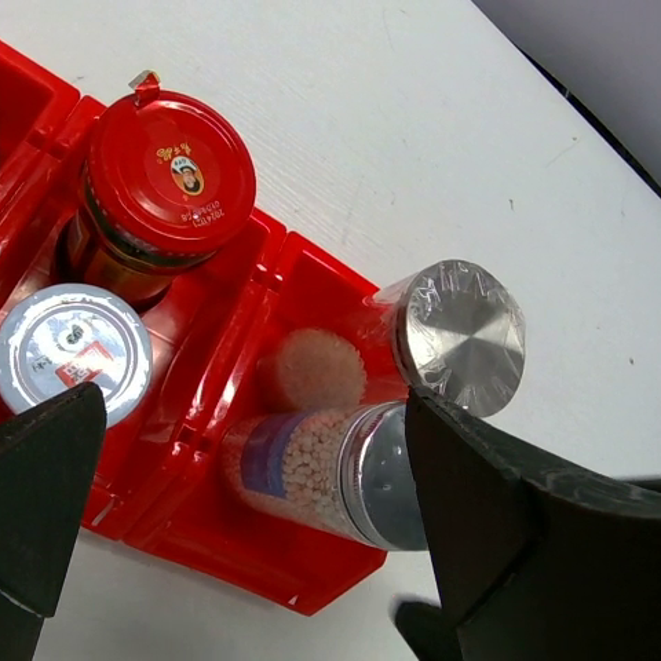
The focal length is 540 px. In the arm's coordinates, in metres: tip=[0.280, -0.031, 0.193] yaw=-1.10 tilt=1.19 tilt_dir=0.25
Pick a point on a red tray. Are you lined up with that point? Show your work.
Red tray: at (161, 499)
Spot straight below the gripper: (110, 433)
Gap right in the image ≈ 0.013 m
Gap up in the image ≈ -0.034 m
Image right, in the arm's axes = (cos(yaw), sin(yaw)) = (cos(-1.10), sin(-1.10)) = (0.454, -0.891)
Image up, in the arm's axes = (-sin(yaw), cos(yaw)) = (0.891, 0.454)
Move = gap right × image right + gap up × image up = 0.013 × (0.454, -0.891) + (-0.034) × (0.891, 0.454) = (-0.024, -0.027) m
New position = tip + move = (0.280, -0.031) + (-0.024, -0.027) = (0.256, -0.058) m
Distance to move = √((-0.024)² + (-0.027)²) = 0.036 m
Lined up (within 0.02 m)? 0.036 ≥ 0.02, so no
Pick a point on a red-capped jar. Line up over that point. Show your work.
Red-capped jar: at (167, 193)
Spot straight below the gripper: (110, 433)
Gap right in the image ≈ -0.014 m (measured parallel to the ground, though from here the point appears right of the landing spot)
Gap up in the image ≈ 0.079 m
Image right, in the arm's axes = (cos(yaw), sin(yaw)) = (cos(-1.10), sin(-1.10)) = (0.454, -0.891)
Image up, in the arm's axes = (-sin(yaw), cos(yaw)) = (0.891, 0.454)
Move = gap right × image right + gap up × image up = -0.014 × (0.454, -0.891) + 0.079 × (0.891, 0.454) = (0.064, 0.048) m
New position = tip + move = (0.280, -0.031) + (0.064, 0.048) = (0.344, 0.017) m
Distance to move = √(0.064² + 0.048²) = 0.080 m
Lined up before moving (within 0.02 m)? 0.080 ≥ 0.02, so no
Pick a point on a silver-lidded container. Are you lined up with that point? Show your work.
Silver-lidded container: at (69, 336)
Spot straight below the gripper: (110, 433)
Gap right in the image ≈ -0.038 m
Gap up in the image ≈ 0.031 m
Image right, in the arm's axes = (cos(yaw), sin(yaw)) = (cos(-1.10), sin(-1.10)) = (0.454, -0.891)
Image up, in the arm's axes = (-sin(yaw), cos(yaw)) = (0.891, 0.454)
Move = gap right × image right + gap up × image up = -0.038 × (0.454, -0.891) + 0.031 × (0.891, 0.454) = (0.010, 0.048) m
New position = tip + move = (0.280, -0.031) + (0.010, 0.048) = (0.290, 0.017) m
Distance to move = √(0.010² + 0.048²) = 0.049 m
Lined up (within 0.02 m)? 0.049 ≥ 0.02, so no
